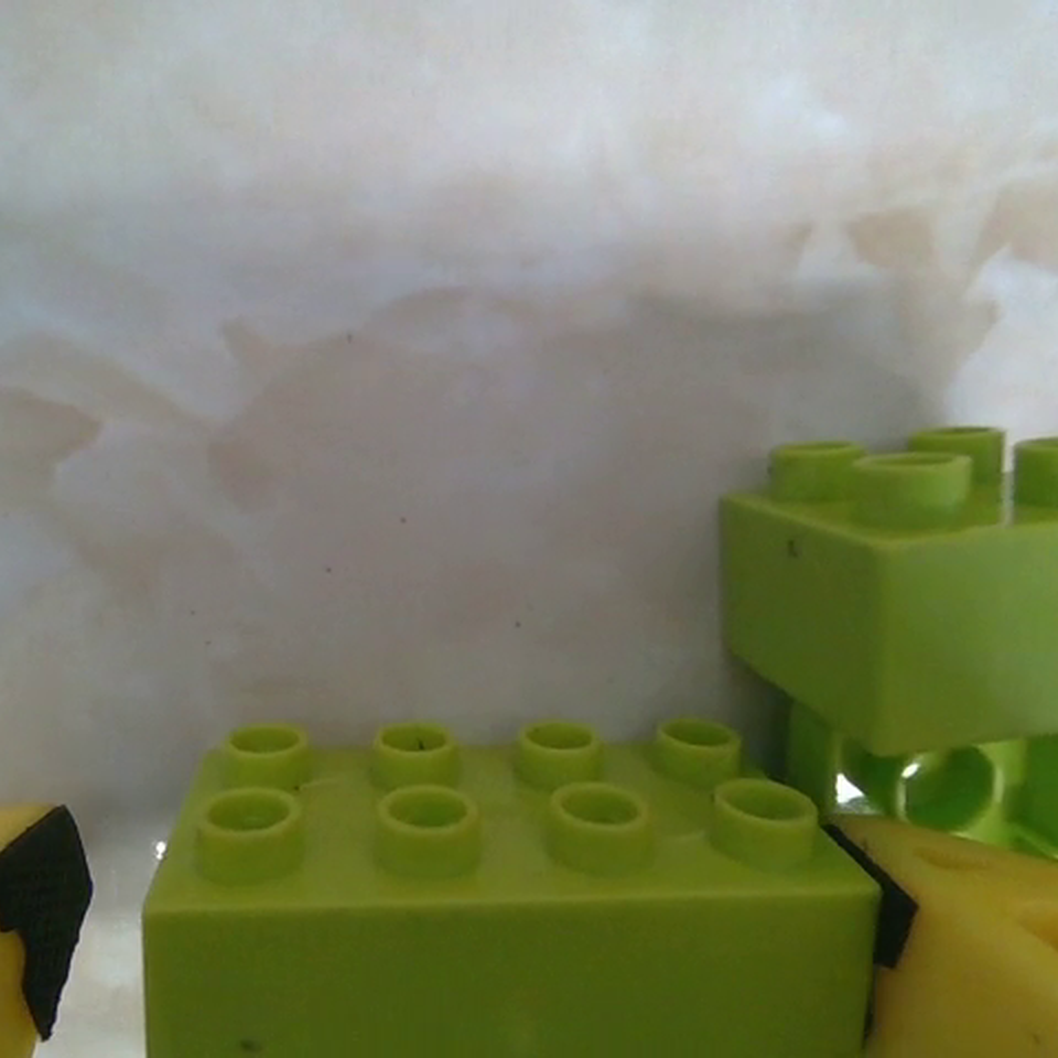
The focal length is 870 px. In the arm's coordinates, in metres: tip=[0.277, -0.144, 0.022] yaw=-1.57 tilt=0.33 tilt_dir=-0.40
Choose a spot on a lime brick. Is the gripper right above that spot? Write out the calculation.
Lime brick: at (508, 913)
Spot straight below the gripper: (442, 852)
Error right in the picture ≈ 0.003 m
Error up in the picture ≈ 0.007 m, ignoring height (the point only appears below the landing spot because of the viewpoint)
Picture right, in the arm's axes = (cos(yaw), sin(yaw)) = (cos(-1.57), sin(-1.57)) = (0.001, -1.000)
Picture up, in the arm's axes = (-sin(yaw), cos(yaw)) = (1.000, 0.001)
Move = error right × picture right + error up × picture up = 0.003 × (0.001, -1.000) + 0.007 × (1.000, 0.001) = (0.007, -0.003) m
Target = tip + move = (0.277, -0.144) + (0.007, -0.003) = (0.284, -0.147) m
Length of the move = √(0.007² + (-0.003)²) = 0.008 m
Lined up (within 0.02 m)? 0.008 < 0.02, so yes
